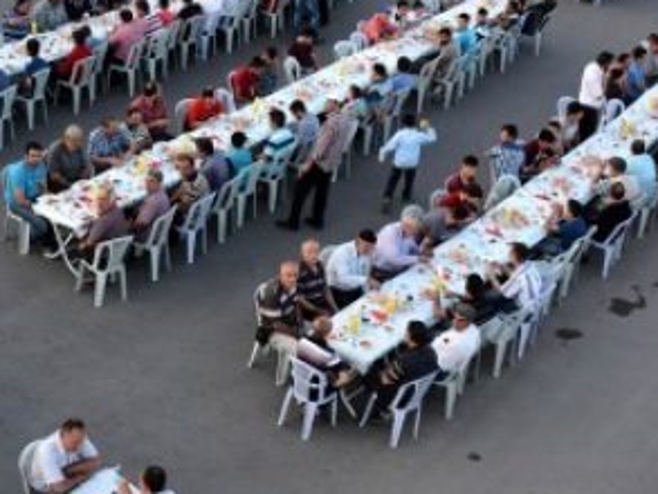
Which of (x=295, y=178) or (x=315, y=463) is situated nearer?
(x=315, y=463)

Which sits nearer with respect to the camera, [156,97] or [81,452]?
[81,452]

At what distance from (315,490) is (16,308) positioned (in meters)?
3.60

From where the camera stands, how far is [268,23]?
1972 cm

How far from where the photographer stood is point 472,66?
59.8ft

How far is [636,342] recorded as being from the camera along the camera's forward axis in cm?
1329

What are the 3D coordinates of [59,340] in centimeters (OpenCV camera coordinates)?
(-253, 88, 1188)

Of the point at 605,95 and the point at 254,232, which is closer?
the point at 254,232

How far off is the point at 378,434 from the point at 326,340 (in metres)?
1.01

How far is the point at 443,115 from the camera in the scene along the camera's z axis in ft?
58.0

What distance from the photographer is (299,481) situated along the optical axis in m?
10.7

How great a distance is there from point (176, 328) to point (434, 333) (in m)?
2.54

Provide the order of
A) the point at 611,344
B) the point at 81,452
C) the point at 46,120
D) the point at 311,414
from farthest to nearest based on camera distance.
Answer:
1. the point at 46,120
2. the point at 611,344
3. the point at 311,414
4. the point at 81,452

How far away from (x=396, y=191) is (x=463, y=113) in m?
2.88

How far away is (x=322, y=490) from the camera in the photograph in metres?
10.6

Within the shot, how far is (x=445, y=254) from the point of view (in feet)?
41.7

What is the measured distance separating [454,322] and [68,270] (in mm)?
4103

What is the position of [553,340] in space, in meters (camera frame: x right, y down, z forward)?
(2.20, 0.92, 13.08)

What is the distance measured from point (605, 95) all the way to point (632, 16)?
5.93 metres

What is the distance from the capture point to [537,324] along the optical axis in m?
13.1

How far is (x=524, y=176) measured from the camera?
14.8 m

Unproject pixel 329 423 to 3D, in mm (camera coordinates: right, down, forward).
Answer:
(-11, 1548, 11400)

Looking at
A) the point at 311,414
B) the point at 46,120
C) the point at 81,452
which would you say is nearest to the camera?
the point at 81,452
